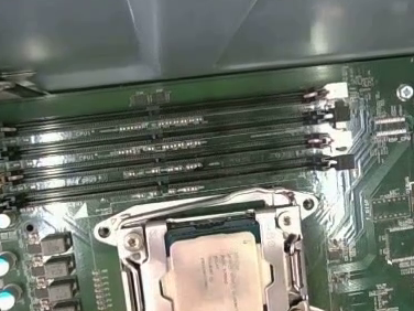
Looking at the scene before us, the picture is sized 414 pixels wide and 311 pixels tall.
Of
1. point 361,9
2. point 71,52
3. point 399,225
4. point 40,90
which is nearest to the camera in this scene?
point 361,9

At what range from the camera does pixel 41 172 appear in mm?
190

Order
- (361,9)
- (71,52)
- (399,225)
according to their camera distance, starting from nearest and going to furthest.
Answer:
(361,9), (71,52), (399,225)

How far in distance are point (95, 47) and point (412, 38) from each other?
0.114 m

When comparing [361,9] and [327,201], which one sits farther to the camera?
[327,201]

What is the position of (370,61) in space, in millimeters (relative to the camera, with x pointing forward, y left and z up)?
(198, -74, 43)

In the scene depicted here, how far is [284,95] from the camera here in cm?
19.8

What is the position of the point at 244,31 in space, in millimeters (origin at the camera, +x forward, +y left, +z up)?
(126, -11, 35)

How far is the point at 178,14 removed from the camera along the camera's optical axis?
10.5 cm

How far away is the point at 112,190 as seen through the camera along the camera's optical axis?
0.638 ft

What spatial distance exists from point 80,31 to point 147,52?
0.033 metres

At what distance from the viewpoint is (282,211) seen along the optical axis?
0.197 meters

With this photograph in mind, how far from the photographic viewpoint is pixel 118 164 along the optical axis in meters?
0.194

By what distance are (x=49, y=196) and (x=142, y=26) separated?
0.350 feet

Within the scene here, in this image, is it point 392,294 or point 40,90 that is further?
point 392,294

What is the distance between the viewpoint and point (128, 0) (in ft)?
0.306

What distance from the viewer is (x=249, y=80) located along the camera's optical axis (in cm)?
19.7

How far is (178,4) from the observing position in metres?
0.097

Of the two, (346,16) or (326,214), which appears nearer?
(346,16)

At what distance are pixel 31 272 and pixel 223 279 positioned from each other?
0.280 feet

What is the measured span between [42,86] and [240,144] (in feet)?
0.292

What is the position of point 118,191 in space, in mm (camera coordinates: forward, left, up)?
(195, 39, -16)

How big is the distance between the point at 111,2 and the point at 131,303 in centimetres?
14.0
